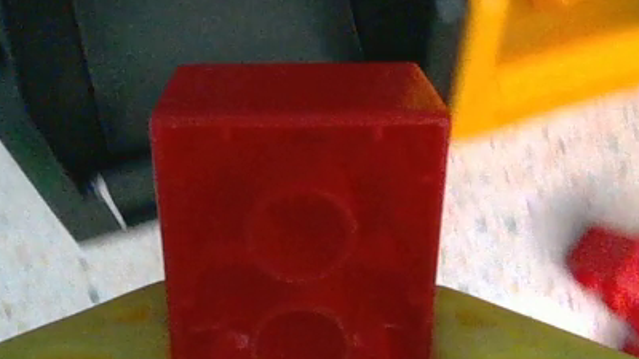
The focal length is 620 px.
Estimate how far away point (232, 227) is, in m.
0.07
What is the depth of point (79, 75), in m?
0.20
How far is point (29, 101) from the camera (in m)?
0.15
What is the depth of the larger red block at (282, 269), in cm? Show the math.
True size ~ 3.0 cm
Opposite edges: (166, 269), (435, 269)
Size in pixels = 435 - 166 = 269 px
Distance = focal length * true size / size in pixels = 620 * 3.0 / 269 = 6.9 cm
